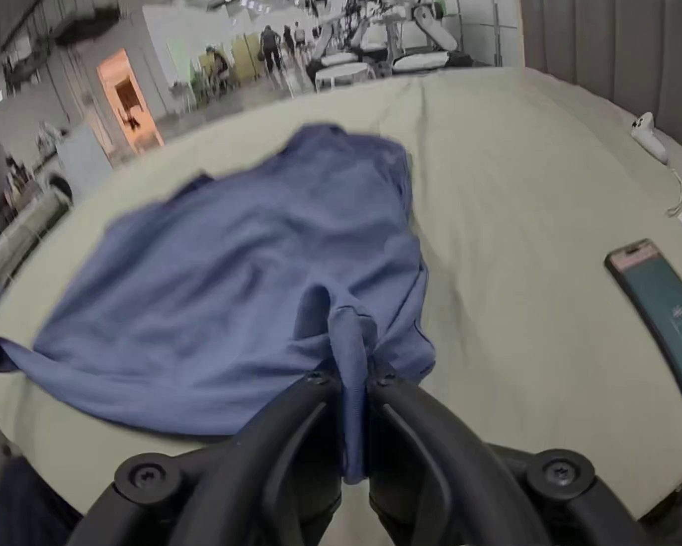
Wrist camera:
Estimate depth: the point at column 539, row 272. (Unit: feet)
Its depth is about 0.7 ft.
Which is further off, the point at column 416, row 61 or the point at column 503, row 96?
The point at column 416, row 61 sits farther back.
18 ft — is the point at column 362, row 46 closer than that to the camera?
Yes
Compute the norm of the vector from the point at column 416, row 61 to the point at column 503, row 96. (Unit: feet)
roughly 6.3 ft
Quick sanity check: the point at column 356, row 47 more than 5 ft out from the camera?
Yes
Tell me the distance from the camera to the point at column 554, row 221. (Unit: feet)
Depth: 0.8 ft.
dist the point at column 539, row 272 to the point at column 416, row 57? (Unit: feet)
~8.2 ft
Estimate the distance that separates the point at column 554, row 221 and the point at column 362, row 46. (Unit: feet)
Just about 16.4 ft.
